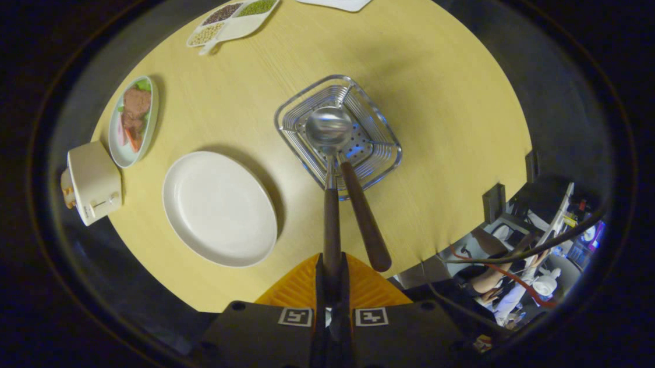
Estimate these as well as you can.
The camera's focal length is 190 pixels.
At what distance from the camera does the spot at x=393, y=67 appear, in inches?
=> Roughly 8.5 inches from the viewpoint.
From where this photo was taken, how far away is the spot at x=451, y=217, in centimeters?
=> 26.6 centimeters or so.
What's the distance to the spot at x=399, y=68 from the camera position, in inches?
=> Looks like 8.5 inches.
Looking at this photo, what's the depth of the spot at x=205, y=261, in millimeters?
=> Looks like 297 millimeters.
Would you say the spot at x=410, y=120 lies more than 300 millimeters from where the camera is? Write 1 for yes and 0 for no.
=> 0
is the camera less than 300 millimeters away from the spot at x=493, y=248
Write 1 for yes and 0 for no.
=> 0
